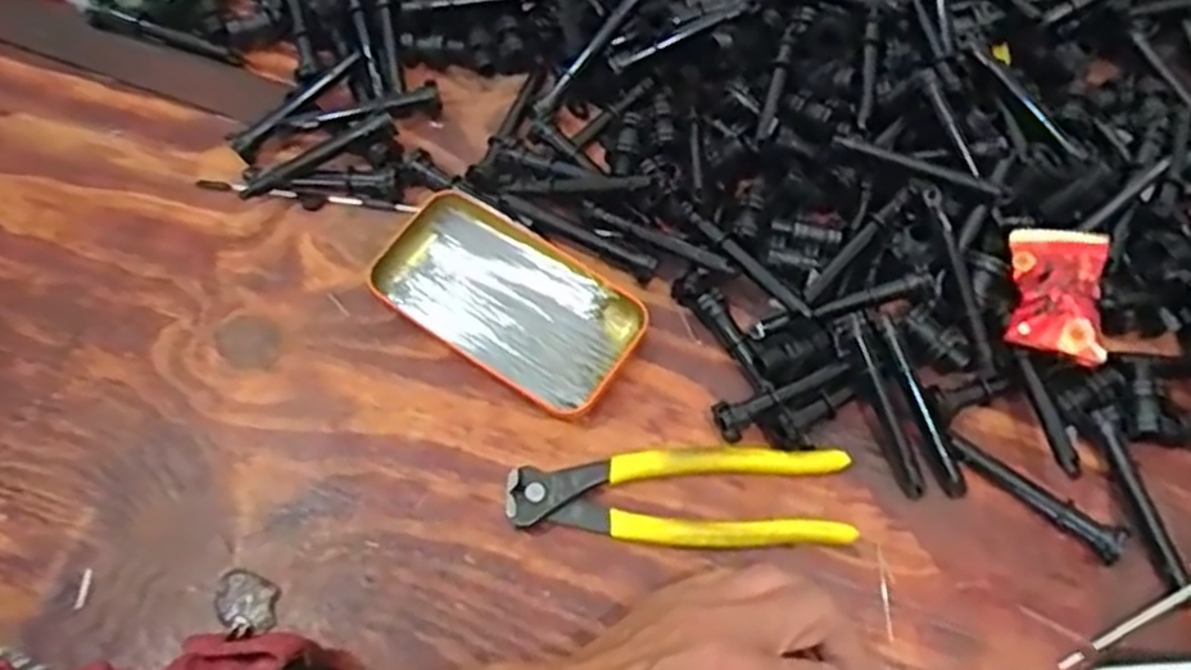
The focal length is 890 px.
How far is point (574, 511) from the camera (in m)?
0.425
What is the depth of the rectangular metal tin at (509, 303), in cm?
47.9
